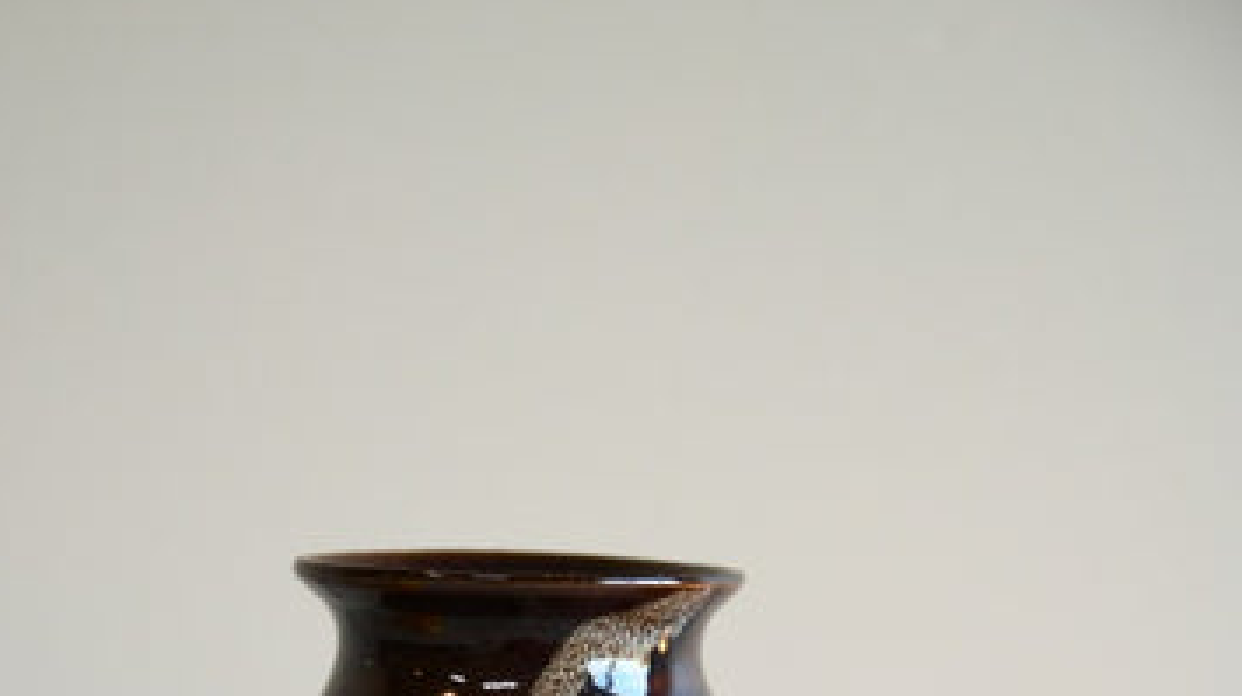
(1) Depth estimate for pixel column 439, row 690, please. (in m) Reply in plain English.
Solution: Around 0.905 m.
(2) What depth does the camera see the vase rim located at column 505, row 571 at, in m? Reply in plain English.
Solution: Roughly 0.901 m from the viewpoint.
(3) Find the distance between pixel column 502, row 592 and the camera. (in m) Reply in plain English.
Solution: It's about 0.896 m away.
(4) From pixel column 512, row 613, how far is the vase rim located at column 505, row 571, in m? Reply in plain English.
Solution: My estimate is 0.010 m.
(5) Tell me the distance from the viewpoint to pixel column 512, row 613. (in m) Reply in plain English.
Solution: It's about 0.899 m away.
(6) Estimate the distance that separates pixel column 533, row 652 and pixel column 439, row 690. (in m) Reply in plain English.
Solution: The distance is about 0.023 m.
